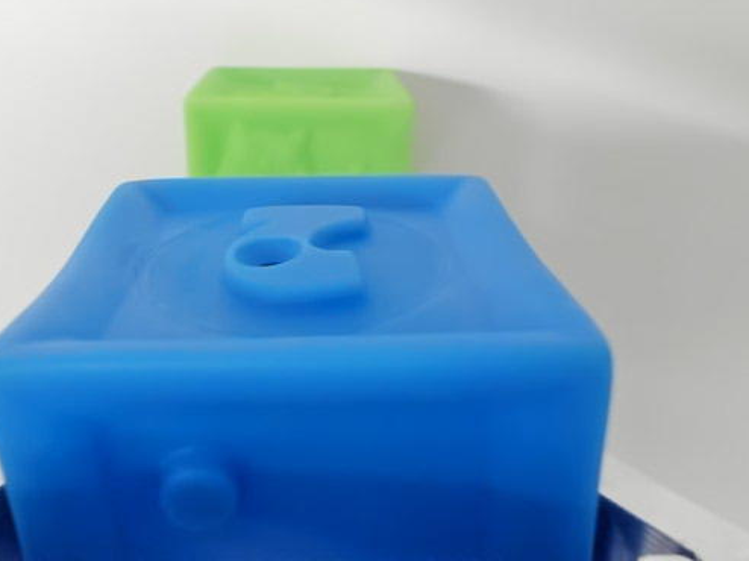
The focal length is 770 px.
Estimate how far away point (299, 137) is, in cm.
17.7
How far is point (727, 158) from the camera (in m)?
0.229
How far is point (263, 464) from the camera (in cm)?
7.5
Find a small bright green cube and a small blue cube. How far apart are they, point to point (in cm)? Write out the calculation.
Small bright green cube: at (255, 120), depth ~ 17.6 cm
Small blue cube: at (310, 367), depth ~ 7.1 cm
Offset across the image ~ 3.6 cm
Depth offset = 17.6 - 7.1 = 10.5 cm
Distance = sqrt(offset across the image**2 + depth offset**2) = sqrt(3.6**2 + 10.5**2) = 11.1 cm
